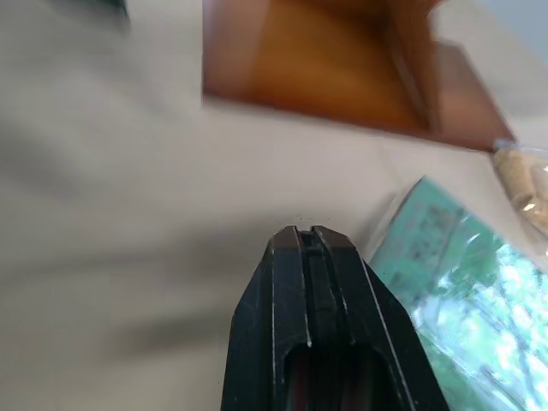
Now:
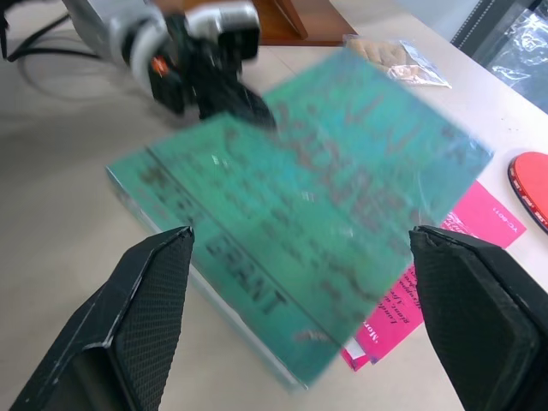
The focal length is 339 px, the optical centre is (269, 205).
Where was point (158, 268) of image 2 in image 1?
on the gripper
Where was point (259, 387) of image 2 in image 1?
out of view
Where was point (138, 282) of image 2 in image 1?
on the gripper
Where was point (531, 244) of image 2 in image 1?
out of view
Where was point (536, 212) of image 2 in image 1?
out of view
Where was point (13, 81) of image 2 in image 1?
out of view
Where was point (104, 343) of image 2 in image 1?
on the gripper
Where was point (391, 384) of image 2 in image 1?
out of view
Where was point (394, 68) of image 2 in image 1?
out of view
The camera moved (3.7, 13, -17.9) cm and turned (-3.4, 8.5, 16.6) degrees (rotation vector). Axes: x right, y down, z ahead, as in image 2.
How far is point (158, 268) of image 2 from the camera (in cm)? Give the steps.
Same point in image 1: it moves with the camera, so can't triangulate
Depth ≈ 7.7 cm
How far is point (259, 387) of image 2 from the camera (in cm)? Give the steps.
Same point in image 1: out of view, so can't triangulate
Depth ≈ 19.8 cm
